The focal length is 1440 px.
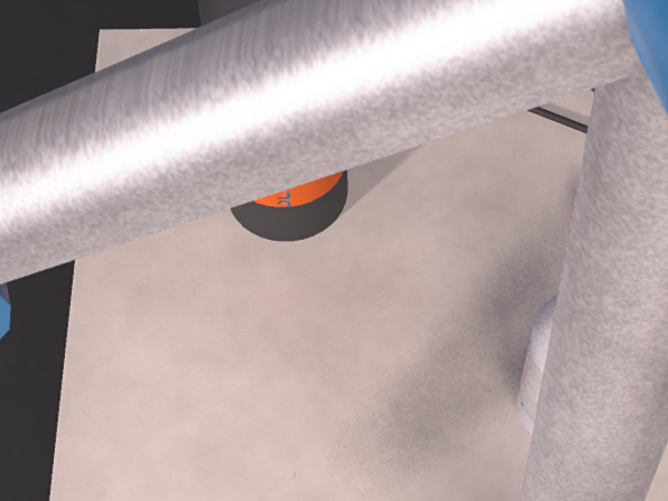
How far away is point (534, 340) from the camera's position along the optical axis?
0.75 m

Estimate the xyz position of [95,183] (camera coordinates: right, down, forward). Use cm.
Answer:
(-5.6, -1.6, 33.9)

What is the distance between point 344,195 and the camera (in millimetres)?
884

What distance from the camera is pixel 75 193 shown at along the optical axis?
0.34m

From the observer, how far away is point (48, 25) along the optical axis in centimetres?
185.1

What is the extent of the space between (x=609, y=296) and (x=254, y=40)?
0.12m

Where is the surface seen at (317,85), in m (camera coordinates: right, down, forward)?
(-0.003, -0.034, 0.301)

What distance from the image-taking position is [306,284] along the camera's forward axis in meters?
0.87

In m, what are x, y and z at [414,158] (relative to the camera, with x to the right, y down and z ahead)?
(0.051, -0.058, 0.911)

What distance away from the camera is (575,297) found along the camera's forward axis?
37.9 centimetres

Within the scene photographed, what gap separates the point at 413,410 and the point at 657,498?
0.14 metres

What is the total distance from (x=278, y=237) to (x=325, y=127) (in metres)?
0.57

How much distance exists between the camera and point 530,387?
0.78 m

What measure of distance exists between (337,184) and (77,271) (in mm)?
167

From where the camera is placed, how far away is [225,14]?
71.7 centimetres

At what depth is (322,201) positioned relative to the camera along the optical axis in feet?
2.81

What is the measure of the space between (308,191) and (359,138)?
1.747ft
